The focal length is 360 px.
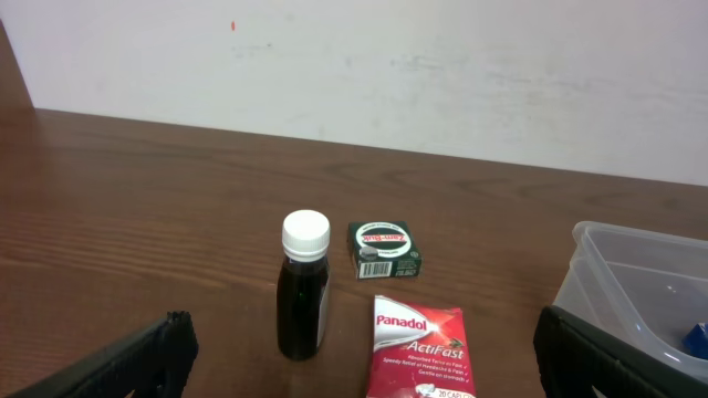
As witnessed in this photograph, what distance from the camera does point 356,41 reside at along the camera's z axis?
52.4 cm

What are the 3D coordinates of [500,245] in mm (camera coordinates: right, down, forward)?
(166, 53, 414)

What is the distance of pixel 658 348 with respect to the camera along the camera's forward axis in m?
0.195

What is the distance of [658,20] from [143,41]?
745 millimetres

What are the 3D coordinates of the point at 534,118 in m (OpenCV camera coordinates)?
(0.283, -0.129, 0.568)

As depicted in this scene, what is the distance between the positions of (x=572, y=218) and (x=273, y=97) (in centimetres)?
47.7

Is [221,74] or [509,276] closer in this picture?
[509,276]

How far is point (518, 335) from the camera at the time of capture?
0.308 meters

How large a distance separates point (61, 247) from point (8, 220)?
0.272ft

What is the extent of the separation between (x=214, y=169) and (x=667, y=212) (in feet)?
2.167

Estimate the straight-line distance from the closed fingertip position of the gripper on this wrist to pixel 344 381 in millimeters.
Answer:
188

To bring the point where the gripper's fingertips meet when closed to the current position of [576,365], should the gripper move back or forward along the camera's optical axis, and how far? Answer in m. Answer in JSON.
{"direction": "back", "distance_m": 0.018}

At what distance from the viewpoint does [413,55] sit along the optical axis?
529 millimetres

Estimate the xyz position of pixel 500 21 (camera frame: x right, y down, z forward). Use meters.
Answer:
(0.201, -0.249, 0.497)

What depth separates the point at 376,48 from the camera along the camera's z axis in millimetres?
527

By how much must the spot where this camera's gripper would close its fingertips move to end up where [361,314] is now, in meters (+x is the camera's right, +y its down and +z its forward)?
(0.005, 0.065, 0.215)

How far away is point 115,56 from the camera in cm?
56.5

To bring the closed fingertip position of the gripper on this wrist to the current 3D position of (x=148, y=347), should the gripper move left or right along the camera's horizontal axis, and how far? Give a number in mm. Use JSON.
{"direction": "left", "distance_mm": 43}

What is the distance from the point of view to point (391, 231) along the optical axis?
0.373 metres

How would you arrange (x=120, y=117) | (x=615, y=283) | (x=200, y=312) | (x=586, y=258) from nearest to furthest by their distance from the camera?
(x=615, y=283)
(x=586, y=258)
(x=200, y=312)
(x=120, y=117)

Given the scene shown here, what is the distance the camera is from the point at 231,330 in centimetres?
28.4

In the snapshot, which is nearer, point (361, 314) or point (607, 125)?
point (361, 314)

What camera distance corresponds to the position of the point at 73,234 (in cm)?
35.8

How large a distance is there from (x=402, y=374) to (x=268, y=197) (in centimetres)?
28.7

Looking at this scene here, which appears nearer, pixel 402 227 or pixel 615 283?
pixel 615 283

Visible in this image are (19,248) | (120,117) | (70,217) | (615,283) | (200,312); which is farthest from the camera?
(120,117)

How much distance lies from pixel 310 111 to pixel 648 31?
1.634 ft
